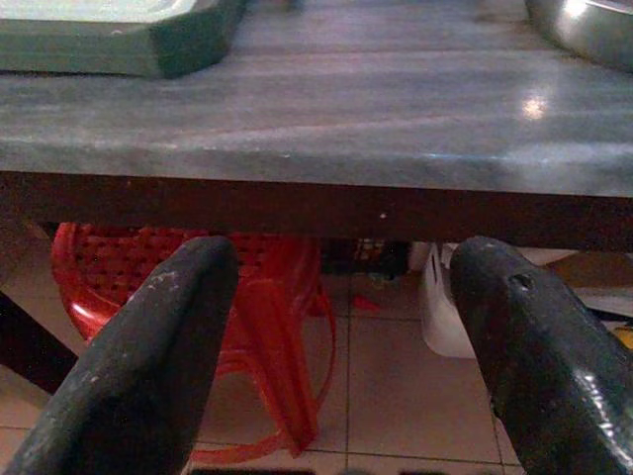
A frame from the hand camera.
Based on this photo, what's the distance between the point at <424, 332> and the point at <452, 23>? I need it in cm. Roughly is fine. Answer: 77 cm
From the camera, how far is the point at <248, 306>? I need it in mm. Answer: 413 mm
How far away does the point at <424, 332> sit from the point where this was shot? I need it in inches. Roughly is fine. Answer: 35 in
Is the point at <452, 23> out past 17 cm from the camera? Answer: yes
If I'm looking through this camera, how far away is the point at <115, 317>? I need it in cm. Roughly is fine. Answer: 7 cm
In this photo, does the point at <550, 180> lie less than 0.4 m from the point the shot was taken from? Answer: yes
